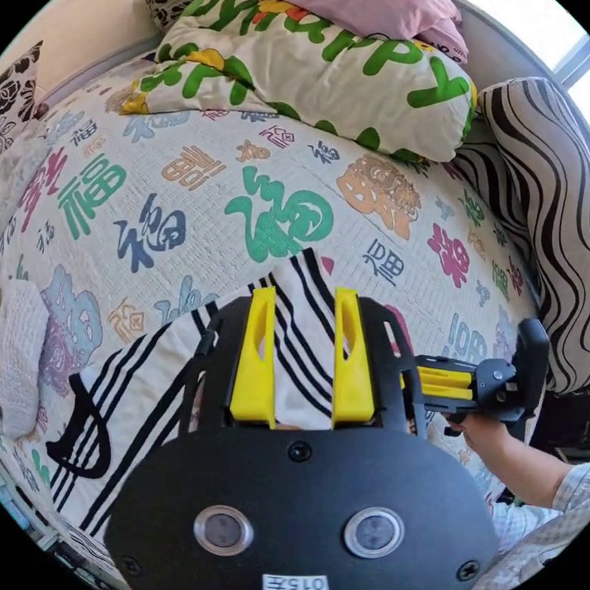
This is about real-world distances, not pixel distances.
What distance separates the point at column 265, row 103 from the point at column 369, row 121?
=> 21.6 cm.
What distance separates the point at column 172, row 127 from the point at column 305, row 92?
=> 26.7 cm.
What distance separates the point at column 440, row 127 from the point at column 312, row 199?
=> 30.8 cm.
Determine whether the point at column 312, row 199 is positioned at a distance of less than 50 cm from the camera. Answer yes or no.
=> Yes.
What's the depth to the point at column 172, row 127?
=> 27.9 cm.
